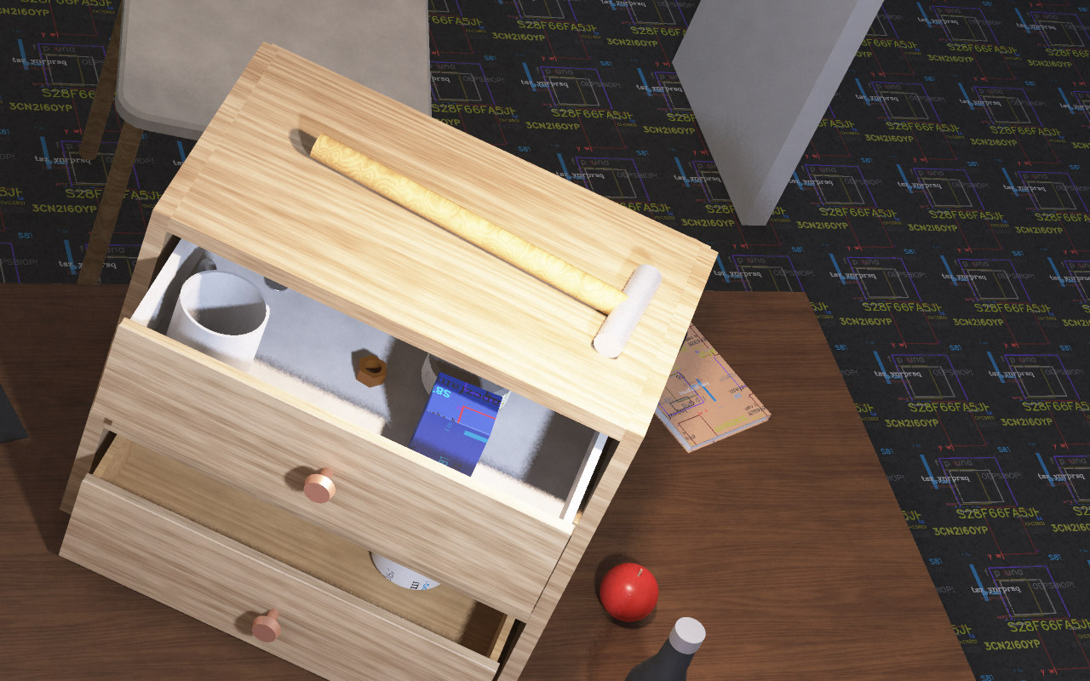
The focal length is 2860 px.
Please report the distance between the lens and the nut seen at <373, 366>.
approx. 8.7 ft

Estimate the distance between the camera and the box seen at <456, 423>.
approx. 8.3 ft

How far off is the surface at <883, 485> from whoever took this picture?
approx. 10.5 ft

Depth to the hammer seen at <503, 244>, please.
approx. 8.5 ft

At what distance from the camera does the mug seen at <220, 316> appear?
approx. 8.5 ft

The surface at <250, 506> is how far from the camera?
approx. 9.4 ft

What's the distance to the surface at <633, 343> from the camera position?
approx. 8.5 ft

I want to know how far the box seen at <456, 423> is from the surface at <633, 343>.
approx. 0.6 ft

